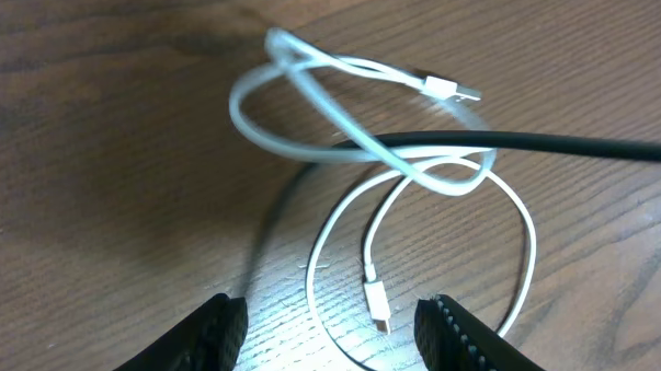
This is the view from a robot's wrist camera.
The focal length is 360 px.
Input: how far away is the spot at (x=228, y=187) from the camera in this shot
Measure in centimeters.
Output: 15.4 cm
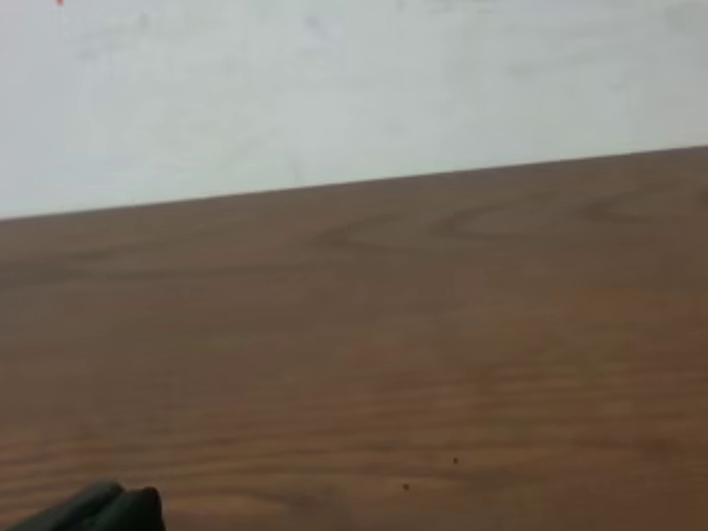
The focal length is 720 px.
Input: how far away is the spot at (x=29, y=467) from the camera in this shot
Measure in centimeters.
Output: 37.7 cm
